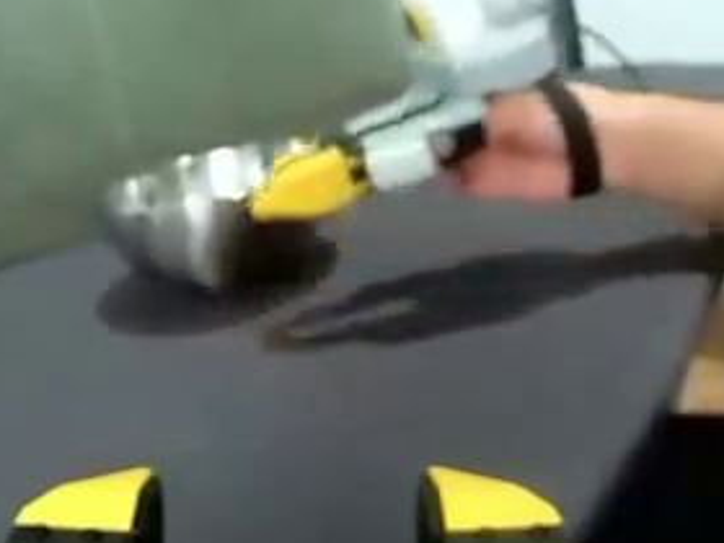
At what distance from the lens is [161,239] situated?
35.1cm

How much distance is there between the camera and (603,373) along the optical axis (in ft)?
0.82

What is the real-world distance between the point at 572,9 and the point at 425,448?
1629mm

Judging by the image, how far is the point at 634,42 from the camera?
1379 millimetres

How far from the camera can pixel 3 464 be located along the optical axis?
0.23 metres

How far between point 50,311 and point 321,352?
28.2 cm

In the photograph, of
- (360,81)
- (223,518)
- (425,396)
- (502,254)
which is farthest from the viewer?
(360,81)

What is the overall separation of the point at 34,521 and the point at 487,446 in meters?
0.18

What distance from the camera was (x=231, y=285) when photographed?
1.296ft

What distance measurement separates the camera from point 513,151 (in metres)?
0.31

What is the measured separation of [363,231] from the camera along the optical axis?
0.50m

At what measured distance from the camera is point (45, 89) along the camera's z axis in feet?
2.02

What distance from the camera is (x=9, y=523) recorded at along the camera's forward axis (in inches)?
7.54

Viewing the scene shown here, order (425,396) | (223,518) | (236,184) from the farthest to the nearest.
1. (236,184)
2. (425,396)
3. (223,518)

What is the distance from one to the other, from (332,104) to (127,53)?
381 millimetres

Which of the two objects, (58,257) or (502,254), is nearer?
(502,254)

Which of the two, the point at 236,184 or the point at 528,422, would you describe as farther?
the point at 236,184

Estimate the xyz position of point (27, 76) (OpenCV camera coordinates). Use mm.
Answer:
(-439, -252, 594)

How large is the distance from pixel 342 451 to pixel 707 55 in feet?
5.17

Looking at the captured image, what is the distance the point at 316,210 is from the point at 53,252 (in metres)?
0.53

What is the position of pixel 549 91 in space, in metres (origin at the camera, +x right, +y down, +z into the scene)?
(0.110, -0.100, 0.292)

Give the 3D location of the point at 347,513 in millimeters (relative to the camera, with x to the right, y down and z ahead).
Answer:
(-3, 93, 197)

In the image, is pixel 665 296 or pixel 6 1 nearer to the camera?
pixel 665 296
